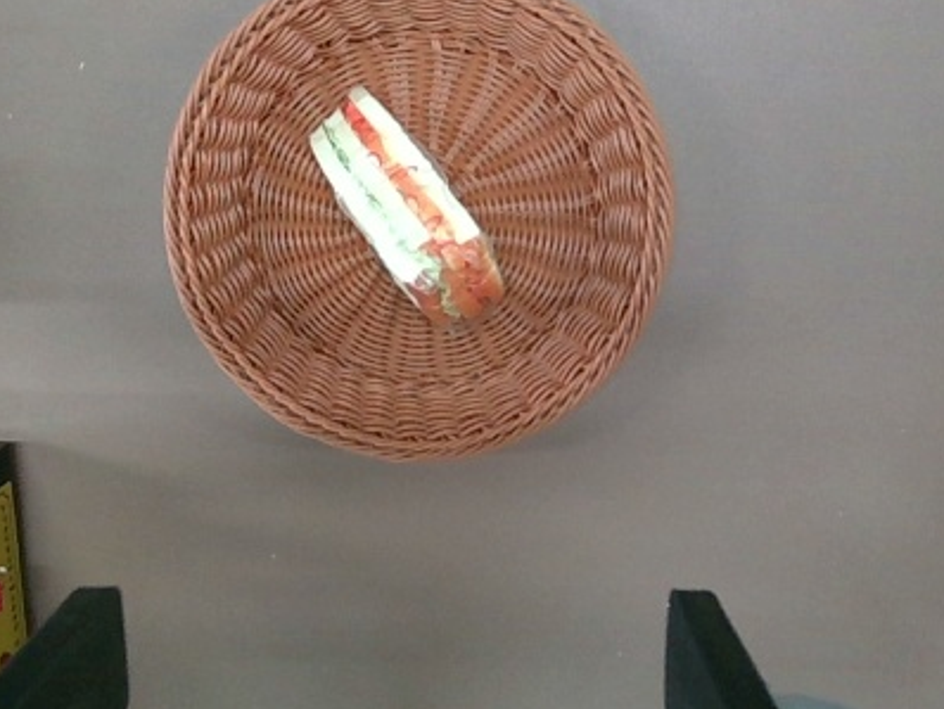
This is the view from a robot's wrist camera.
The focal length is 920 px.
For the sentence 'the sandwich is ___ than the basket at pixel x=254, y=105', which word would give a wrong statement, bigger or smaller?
bigger
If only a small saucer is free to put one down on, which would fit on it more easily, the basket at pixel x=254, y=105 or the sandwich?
the sandwich
